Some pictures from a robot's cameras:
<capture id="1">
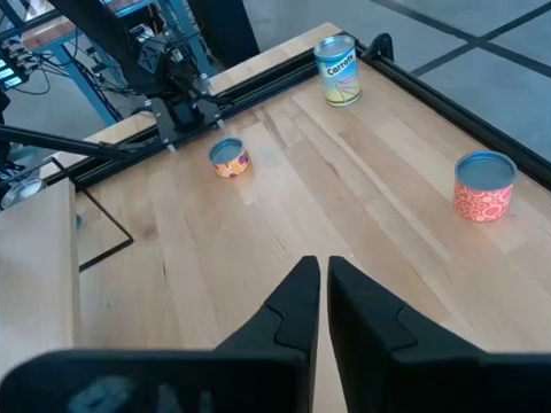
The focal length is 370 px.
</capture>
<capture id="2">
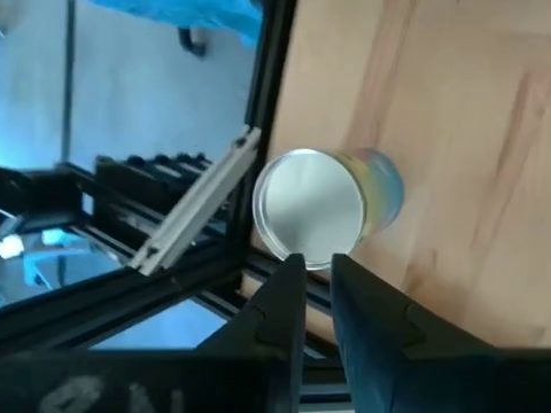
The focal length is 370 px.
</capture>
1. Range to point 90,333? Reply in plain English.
Looks like 218 mm.
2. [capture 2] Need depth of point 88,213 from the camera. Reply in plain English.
It's 444 mm away.
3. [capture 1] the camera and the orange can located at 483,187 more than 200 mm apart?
yes
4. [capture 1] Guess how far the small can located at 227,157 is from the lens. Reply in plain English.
Approximately 610 mm.
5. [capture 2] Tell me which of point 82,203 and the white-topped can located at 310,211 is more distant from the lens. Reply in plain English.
Point 82,203, it's more distant.
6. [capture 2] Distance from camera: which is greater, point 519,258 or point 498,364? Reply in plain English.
Point 519,258 is more distant.
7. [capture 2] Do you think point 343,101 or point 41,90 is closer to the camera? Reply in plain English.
Point 343,101 is nearer.
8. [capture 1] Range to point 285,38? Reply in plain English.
I'd say 2867 mm.
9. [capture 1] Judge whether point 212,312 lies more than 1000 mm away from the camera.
no
